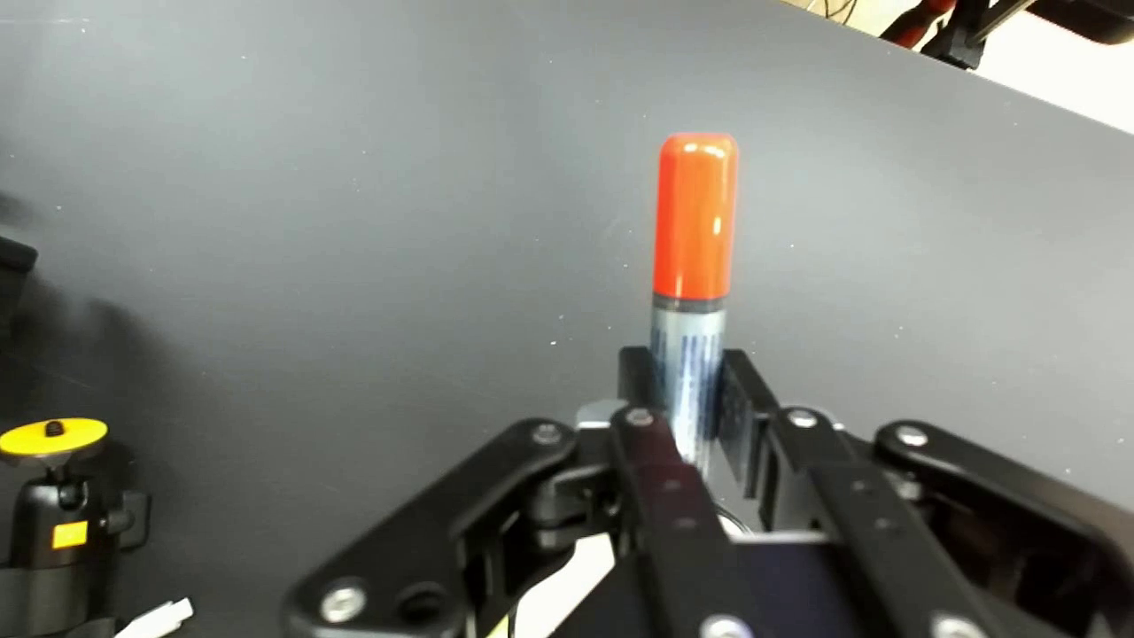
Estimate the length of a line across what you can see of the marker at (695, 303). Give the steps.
Real size ≈ 1.7 cm
Endpoints: (653, 300), (723, 305)
Size in the image = √((723 − 653)² + (305 − 300)²) = 70 px
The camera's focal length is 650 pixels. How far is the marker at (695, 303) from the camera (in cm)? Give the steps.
Distance from the camera = focal length × real size ÷ size in the image = 650 × 1.7 ÷ 70 = 15.8 cm
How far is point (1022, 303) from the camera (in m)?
0.336
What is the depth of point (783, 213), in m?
0.331
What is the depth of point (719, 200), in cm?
14.9
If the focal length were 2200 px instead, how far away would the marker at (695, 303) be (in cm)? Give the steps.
Distance from the camera = focal length × real size ÷ size in the image = 2200 × 1.7 ÷ 70 = 53.4 cm
